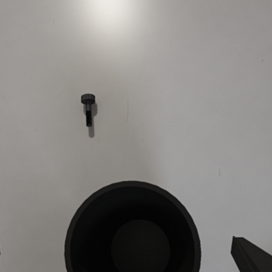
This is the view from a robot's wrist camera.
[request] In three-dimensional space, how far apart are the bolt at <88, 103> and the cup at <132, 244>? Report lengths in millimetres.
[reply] I'd say 116 mm.
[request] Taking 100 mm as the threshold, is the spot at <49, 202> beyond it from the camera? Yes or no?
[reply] Yes
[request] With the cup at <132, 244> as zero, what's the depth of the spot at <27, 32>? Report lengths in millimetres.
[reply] The gap is 75 mm.
